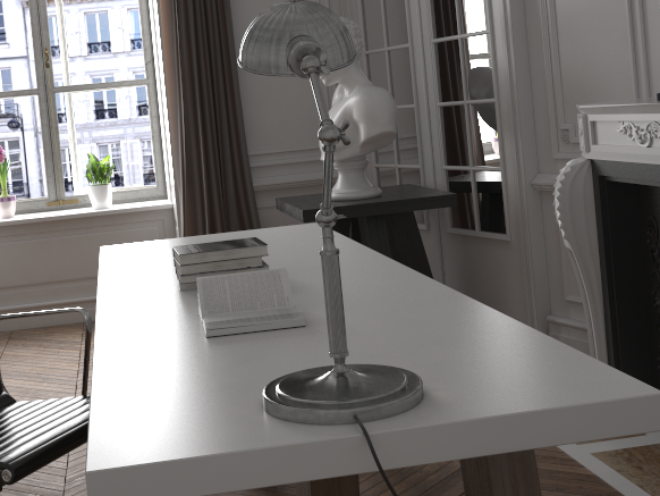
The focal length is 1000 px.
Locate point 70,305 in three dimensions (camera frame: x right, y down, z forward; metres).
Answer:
(-1.63, 0.37, 6.27)

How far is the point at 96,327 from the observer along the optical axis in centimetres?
246

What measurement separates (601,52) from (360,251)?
5.46 feet

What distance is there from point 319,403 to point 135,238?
4.85 meters

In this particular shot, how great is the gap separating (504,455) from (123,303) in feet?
3.92

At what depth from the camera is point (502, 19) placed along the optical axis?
15.4 ft

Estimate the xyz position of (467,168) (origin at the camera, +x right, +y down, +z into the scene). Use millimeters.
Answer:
(694, -406, 5153)

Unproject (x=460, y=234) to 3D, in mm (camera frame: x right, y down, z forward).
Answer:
(671, -76, 5289)

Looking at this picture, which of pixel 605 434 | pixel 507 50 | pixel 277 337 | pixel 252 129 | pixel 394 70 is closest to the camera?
pixel 605 434

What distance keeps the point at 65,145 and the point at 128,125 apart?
2.06 ft

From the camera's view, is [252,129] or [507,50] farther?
[252,129]

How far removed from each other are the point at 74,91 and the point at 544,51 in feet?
10.6

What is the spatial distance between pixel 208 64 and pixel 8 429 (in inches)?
145

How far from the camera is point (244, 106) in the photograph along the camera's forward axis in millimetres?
6019

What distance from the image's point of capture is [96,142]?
9.29m

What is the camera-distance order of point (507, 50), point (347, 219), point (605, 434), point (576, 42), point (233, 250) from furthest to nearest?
1. point (347, 219)
2. point (507, 50)
3. point (576, 42)
4. point (233, 250)
5. point (605, 434)

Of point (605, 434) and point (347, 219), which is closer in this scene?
point (605, 434)

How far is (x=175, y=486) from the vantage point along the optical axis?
150 centimetres

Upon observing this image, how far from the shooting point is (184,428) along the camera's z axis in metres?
1.64

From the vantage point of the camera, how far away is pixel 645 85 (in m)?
4.11

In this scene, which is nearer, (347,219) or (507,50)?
(507,50)

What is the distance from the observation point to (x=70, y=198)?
650 centimetres

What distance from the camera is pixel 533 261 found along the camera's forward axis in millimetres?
4811
